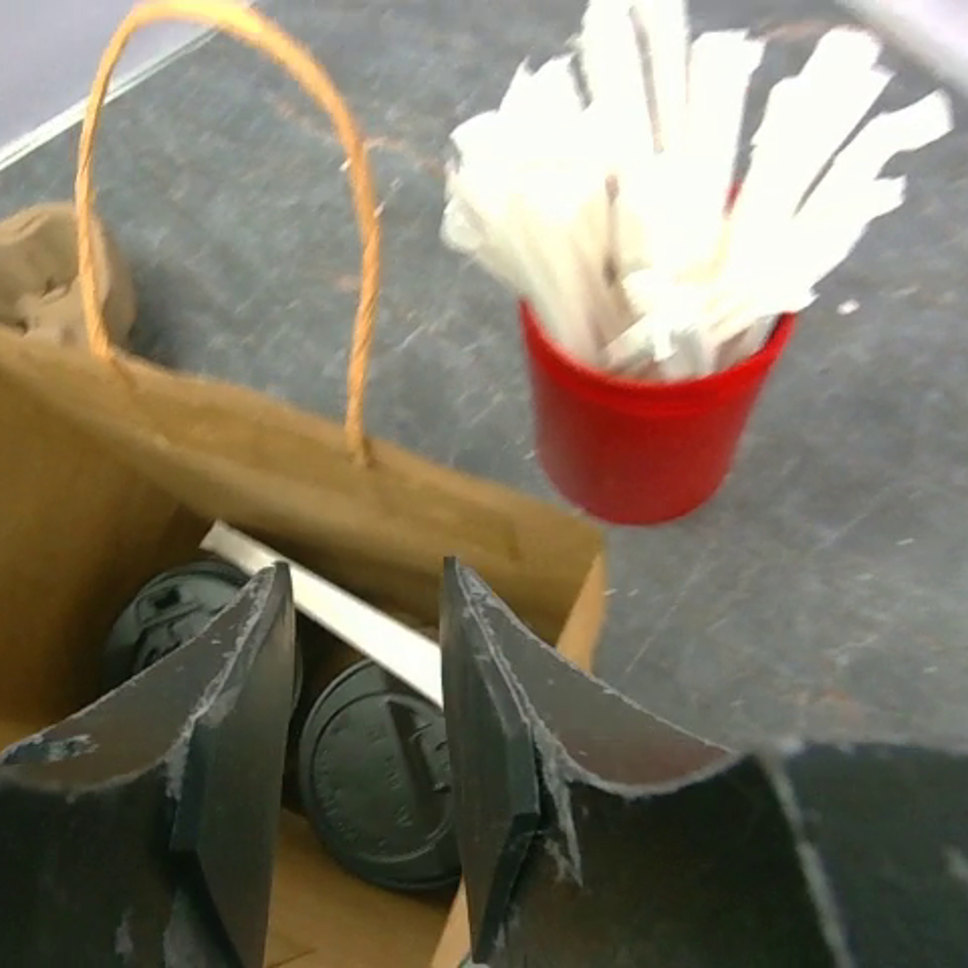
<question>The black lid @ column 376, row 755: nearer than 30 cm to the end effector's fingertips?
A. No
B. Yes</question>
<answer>B</answer>
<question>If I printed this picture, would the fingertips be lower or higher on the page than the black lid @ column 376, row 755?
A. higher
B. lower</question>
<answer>A</answer>
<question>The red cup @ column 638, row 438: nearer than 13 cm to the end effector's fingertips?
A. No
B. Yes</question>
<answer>A</answer>
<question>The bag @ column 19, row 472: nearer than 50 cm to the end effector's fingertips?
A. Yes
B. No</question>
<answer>A</answer>
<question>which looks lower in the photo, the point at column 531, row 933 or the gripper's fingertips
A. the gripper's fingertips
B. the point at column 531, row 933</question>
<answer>B</answer>
